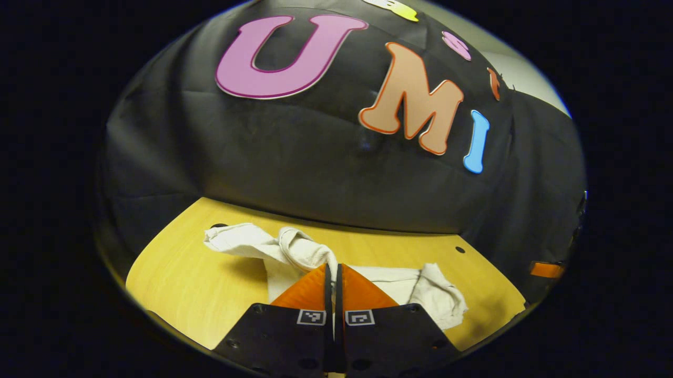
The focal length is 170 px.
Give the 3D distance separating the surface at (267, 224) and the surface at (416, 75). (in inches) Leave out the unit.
24.4

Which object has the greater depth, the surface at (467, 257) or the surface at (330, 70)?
surface at (467, 257)

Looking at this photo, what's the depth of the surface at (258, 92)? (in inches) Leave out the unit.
11.0

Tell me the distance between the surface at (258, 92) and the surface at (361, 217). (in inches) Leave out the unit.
18.7

